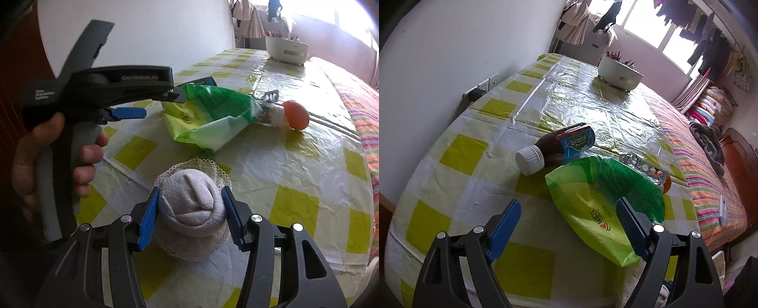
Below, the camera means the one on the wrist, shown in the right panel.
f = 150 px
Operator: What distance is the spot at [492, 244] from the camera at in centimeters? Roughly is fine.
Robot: 6
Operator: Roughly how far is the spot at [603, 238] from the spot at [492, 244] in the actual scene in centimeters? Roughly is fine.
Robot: 9
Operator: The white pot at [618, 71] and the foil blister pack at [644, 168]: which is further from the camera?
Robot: white pot
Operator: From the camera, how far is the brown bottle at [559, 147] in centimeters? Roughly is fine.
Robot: 17
